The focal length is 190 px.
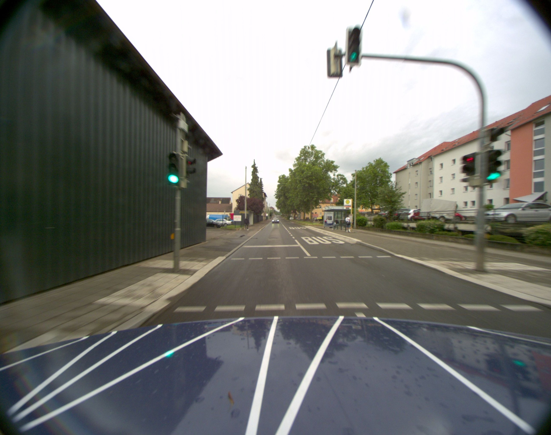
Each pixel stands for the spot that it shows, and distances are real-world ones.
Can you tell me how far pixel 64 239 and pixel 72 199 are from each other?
833mm

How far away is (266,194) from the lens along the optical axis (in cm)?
6850

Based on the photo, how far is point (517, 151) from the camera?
24.8 m

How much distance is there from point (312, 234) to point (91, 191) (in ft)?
50.3

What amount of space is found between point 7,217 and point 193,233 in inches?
273

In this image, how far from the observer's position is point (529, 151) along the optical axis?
23897 millimetres

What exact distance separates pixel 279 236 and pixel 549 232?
47.6 feet

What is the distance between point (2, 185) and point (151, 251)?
3.94m

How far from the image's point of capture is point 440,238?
13.5 meters

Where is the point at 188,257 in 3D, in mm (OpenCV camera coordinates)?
(-3513, 1523, 7687)

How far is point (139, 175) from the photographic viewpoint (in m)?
6.01

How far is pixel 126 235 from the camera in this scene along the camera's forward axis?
5524mm

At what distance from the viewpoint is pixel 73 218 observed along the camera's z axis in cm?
408

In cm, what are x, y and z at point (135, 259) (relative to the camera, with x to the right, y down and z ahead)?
(-430, 119, 587)

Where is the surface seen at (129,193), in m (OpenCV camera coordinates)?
(-4.25, -0.77, 5.60)

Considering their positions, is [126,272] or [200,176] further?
[200,176]

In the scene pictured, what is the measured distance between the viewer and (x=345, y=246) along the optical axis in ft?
35.6

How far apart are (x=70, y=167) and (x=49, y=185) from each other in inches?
22.6

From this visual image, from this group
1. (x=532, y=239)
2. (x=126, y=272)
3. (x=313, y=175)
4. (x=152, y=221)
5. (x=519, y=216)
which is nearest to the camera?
(x=126, y=272)

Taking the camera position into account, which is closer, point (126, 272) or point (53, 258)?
point (53, 258)

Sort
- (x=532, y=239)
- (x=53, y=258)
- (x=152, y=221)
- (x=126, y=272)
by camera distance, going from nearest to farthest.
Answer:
(x=53, y=258) → (x=126, y=272) → (x=152, y=221) → (x=532, y=239)

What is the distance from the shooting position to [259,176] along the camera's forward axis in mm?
56611

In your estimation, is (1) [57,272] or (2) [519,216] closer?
(1) [57,272]
